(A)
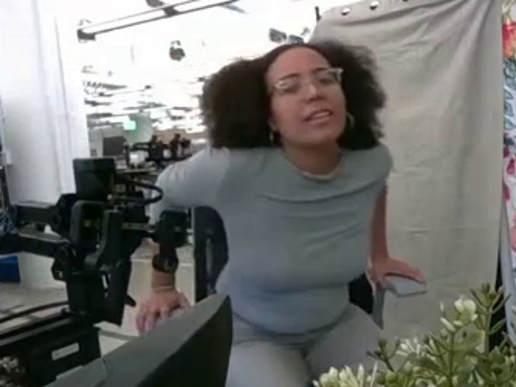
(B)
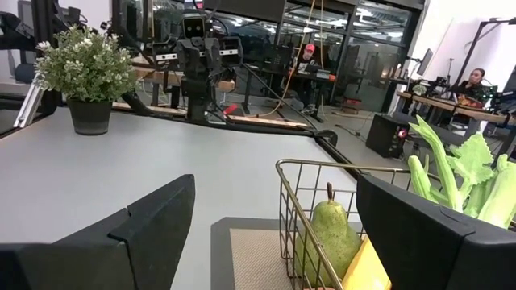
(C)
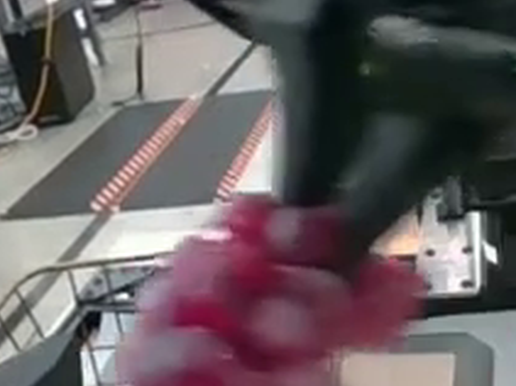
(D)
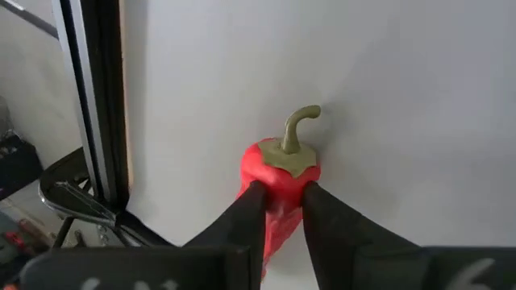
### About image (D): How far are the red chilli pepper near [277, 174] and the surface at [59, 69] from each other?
Roughly 186 cm.

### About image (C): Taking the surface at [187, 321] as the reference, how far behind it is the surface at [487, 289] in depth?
Roughly 37 cm farther from the camera.

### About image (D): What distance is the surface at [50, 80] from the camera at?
About 157 cm from the camera.

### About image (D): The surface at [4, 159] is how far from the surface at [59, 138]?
Just about 105 cm.

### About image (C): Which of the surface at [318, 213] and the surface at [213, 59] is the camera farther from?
It would be the surface at [213, 59].

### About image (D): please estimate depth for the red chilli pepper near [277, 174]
Close to 9 cm.

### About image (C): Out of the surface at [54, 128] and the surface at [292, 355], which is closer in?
The surface at [292, 355] is in front.

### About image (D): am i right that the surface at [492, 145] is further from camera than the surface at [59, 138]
No.

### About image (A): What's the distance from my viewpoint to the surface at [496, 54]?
214 cm.

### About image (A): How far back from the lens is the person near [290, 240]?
Close to 89 cm.

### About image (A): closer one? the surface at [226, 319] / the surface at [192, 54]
The surface at [226, 319].

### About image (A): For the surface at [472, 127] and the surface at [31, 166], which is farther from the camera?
It's the surface at [31, 166].

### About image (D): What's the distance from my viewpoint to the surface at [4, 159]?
Approximately 243 cm.

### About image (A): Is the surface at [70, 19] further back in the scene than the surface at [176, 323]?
Yes.

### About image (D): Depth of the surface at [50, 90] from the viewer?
It's 162 cm away.

